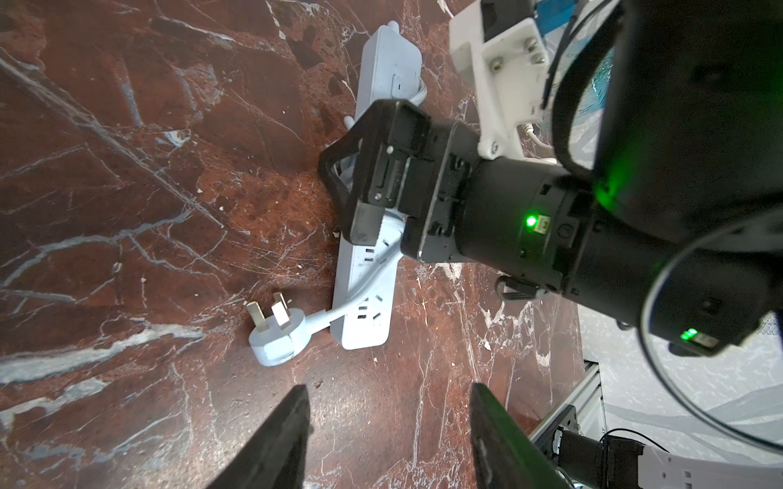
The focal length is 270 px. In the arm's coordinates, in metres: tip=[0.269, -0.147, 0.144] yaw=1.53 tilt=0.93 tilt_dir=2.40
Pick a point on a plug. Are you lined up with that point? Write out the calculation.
Plug: pixel (277, 335)
Where the gripper would land if it went straight down: (278, 353)
Gap right in the image ≈ 0.000 m
Gap up in the image ≈ 0.010 m
Image right, in the arm's axes = (cos(yaw), sin(yaw)) = (cos(1.53), sin(1.53)) = (0.041, 0.999)
Image up, in the arm's axes = (-sin(yaw), cos(yaw)) = (-0.999, 0.041)
Move = gap right × image right + gap up × image up = 0.000 × (0.041, 0.999) + 0.010 × (-0.999, 0.041) = (-0.010, 0.000) m
Goal = tip + move = (0.269, -0.147) + (-0.010, 0.000) = (0.259, -0.147) m
Length of the move = √((-0.010)² + 0.000²) = 0.010 m
Lined up (within 0.02 m)? 0.010 < 0.02, so yes
